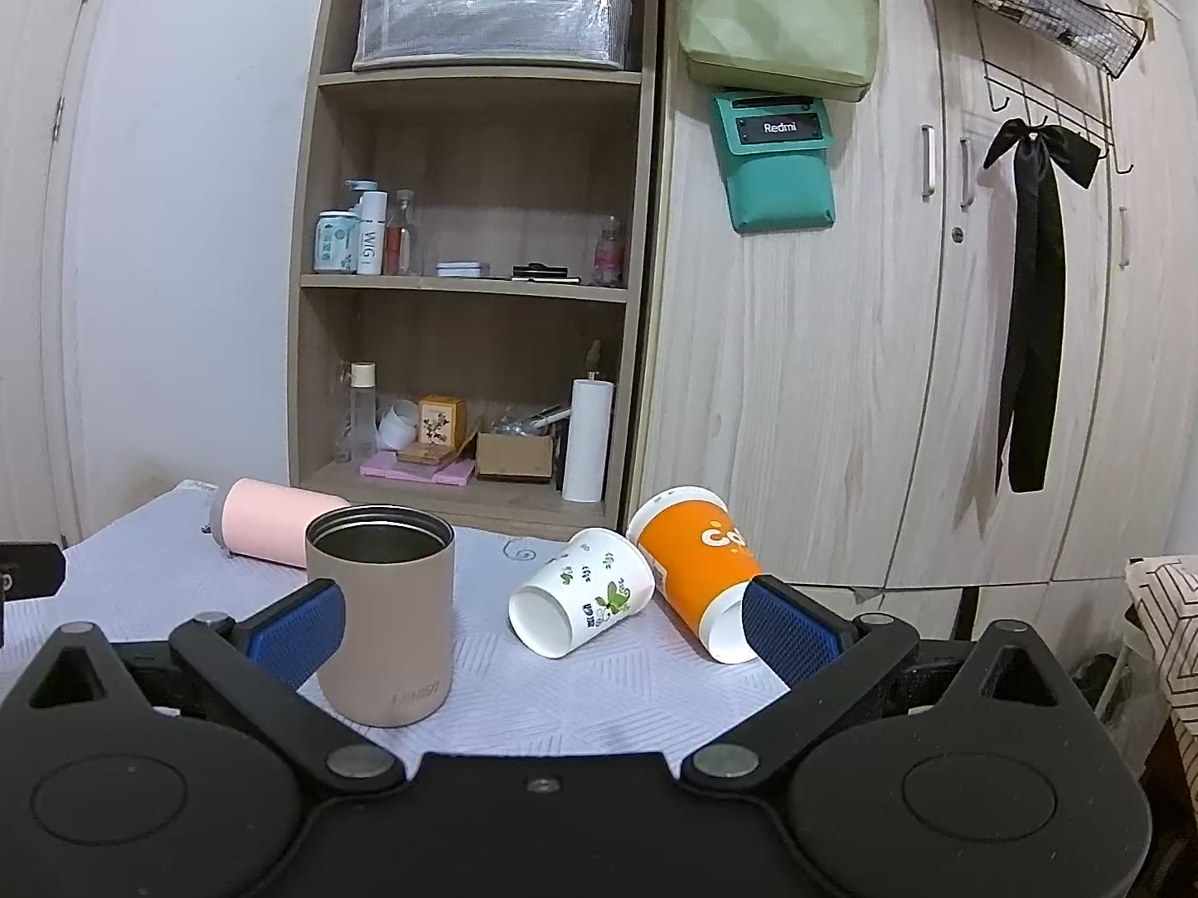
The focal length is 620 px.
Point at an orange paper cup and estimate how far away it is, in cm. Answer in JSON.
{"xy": [695, 547], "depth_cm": 41.8}
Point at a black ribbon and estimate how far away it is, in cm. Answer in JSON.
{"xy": [1030, 375], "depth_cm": 57.9}
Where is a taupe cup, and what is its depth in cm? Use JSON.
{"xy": [400, 570], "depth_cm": 26.7}
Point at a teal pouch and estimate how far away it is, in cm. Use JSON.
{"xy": [773, 143], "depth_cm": 61.4}
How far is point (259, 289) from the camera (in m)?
1.15
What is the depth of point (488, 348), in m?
1.07
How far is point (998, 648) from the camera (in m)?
0.07
